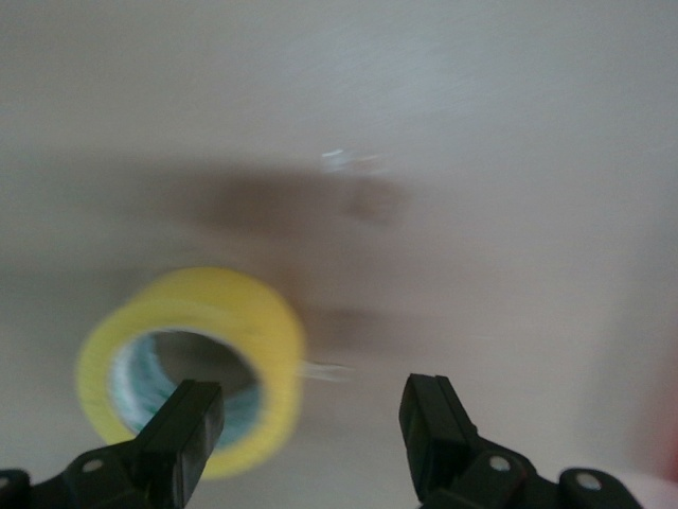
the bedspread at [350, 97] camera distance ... Not found
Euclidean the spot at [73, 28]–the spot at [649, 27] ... 287mm
